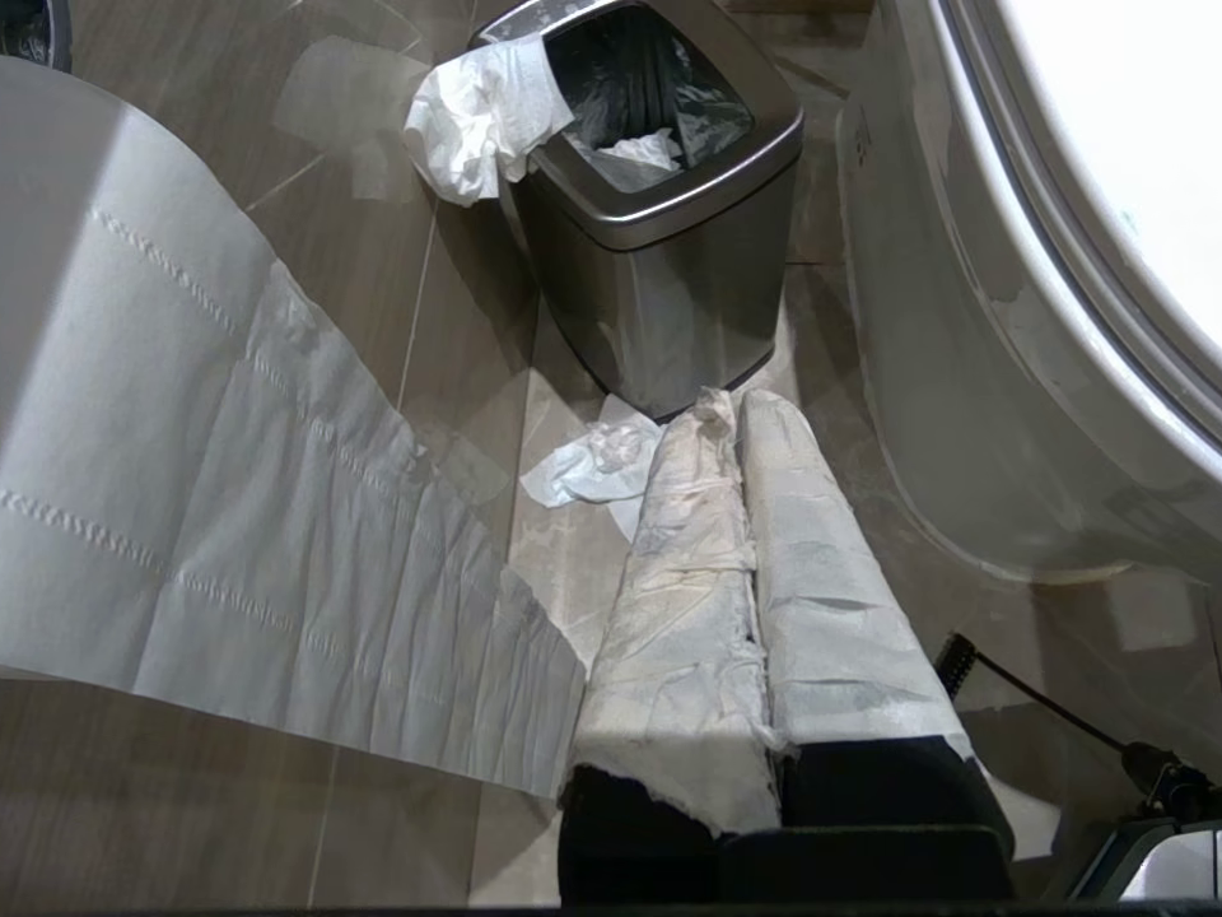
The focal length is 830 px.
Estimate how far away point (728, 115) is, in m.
0.58
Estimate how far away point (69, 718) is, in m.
0.25
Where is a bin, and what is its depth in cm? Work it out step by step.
Position in the image: (656, 243)
Edge pixels: (517, 223), (793, 172)
Apparent size = √((793 - 517)² + (223 - 172)²) = 281 px
Physical size ≈ 19.8 cm
Depth = focal length × physical size / apparent size = 830 × 19.8 / 281 = 58.5 cm
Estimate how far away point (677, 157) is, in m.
0.68
